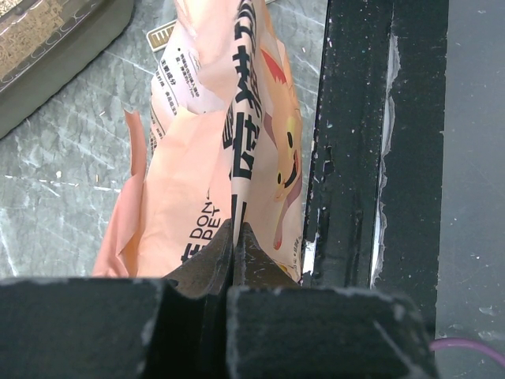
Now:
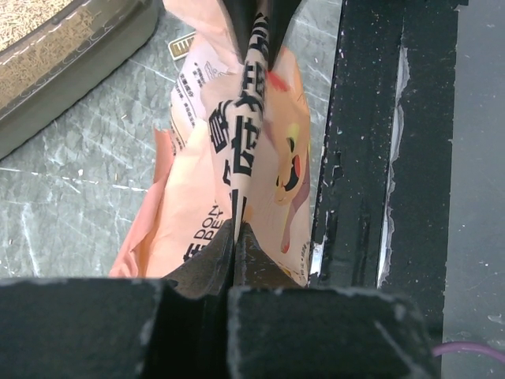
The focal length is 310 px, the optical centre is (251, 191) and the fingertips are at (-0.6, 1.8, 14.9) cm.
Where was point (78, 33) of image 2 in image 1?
[47, 23]
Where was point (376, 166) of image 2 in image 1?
[368, 161]
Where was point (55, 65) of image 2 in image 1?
[23, 59]
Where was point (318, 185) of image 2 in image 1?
[309, 182]
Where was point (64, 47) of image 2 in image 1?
[31, 40]
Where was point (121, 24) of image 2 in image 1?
[94, 12]
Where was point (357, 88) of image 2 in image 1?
[346, 78]
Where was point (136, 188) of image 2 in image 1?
[120, 189]
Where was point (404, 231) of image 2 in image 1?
[396, 227]
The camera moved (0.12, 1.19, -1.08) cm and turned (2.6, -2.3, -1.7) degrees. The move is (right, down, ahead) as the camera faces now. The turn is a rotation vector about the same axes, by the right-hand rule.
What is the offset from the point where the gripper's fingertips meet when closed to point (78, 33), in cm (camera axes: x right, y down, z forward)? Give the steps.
Same point in image 1: (47, 23)
Lens distortion: small
Corrected for the turn = (47, 23) rotated by (-2.6, 2.3, 1.7) degrees = (73, 39)
Shift in y = 39 - 33 = 6 px, too small to triangulate
Estimated depth ~ 28.0 cm
Right of the camera ~ -15.9 cm
Down from the camera ~ -14.5 cm
Offset = (right, down, depth) - fingertips = (-15.9, -14.5, 28.0) - (-0.6, 1.8, 14.9) = (-15.3, -16.3, 13.1) cm
Between the fingers? no
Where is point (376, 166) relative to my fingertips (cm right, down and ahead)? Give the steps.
Same point in image 1: (368, 161)
Lens distortion: small
Corrected for the turn = (368, 161) rotated by (-2.6, 2.3, 1.7) degrees = (383, 178)
Shift in y = 178 - 166 = 12 px
Pixels from centre = 178 - 191 = -13 px
Depth = (focal length * move down - pixels from centre * move ahead) / shift = (310 * 1.19 - (-13) * (-1.08)) / 12 = (368.9 - 14.04) / 12 = 354.86 / 12 = 29.6 cm
Right of the camera = (x - centre x) * depth / focal length = (376 - 251) * 29.6 / 310 = 11.9 cm
Down from the camera = (y - centre y) * depth / focal length = (166 - 191) * 29.6 / 310 = -2.4 cm
Offset = (right, down, depth) - fingertips = (11.9, -2.4, 29.6) - (-0.6, 1.8, 14.9) = (12.5, -4.2, 14.7) cm
Between the fingers? no
